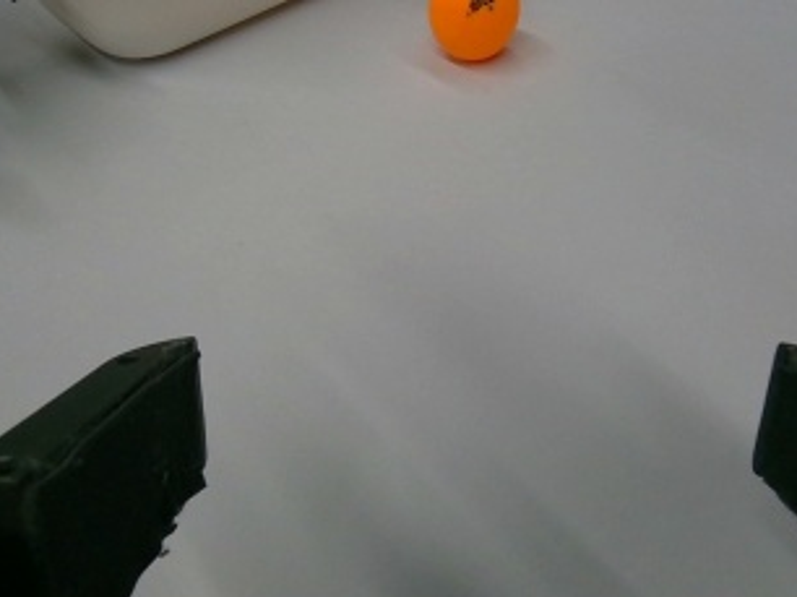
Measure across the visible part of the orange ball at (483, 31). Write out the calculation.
Real span ≈ 3.4 cm
Edge pixels: (433, 31), (511, 31)
Span in pixels = 511 − 433 = 78 px
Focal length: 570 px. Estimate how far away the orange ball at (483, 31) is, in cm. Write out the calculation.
Distance = focal length × real span ÷ span in pixels = 570 × 3.4 ÷ 78 = 24.8 cm
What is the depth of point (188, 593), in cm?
13.1
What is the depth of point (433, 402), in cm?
15.6
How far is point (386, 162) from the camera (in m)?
0.220
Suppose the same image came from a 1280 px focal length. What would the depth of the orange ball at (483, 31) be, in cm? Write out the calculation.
Distance = focal length × real span ÷ span in pixels = 1280 × 3.4 ÷ 78 = 55.8 cm
